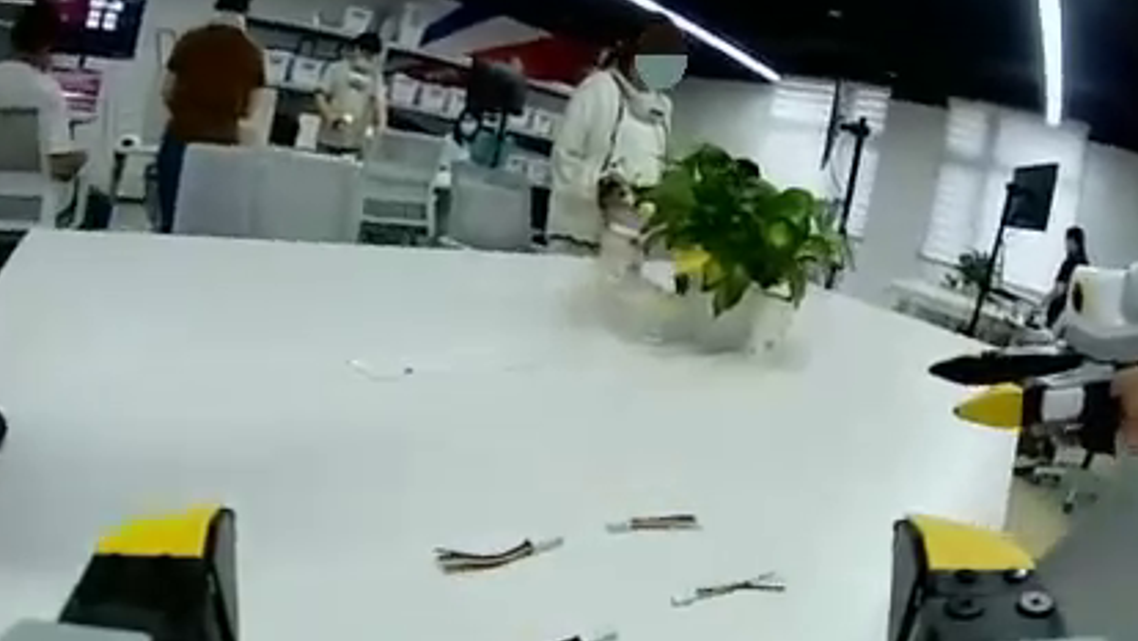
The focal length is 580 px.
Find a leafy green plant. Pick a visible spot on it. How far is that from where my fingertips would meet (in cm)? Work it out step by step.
Where the fingertips would meet: pixel (564, 476), depth ~ 12.4 cm
Leafy green plant: pixel (738, 235), depth ~ 90.6 cm
Ahead = object depth - fingertip depth = 90.6 - 12.4 = 78.2 cm
Right of the fingertips ~ 26.2 cm
Down from the fingertips ~ -7.7 cm
Distance = sqrt(ahead**2 + right**2 + down**2) = sqrt(78.2**2 + 26.2**2 + (-7.7)**2) = 82.8 cm
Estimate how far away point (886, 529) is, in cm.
44.2
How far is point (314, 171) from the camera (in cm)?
128.6
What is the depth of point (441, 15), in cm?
581.1
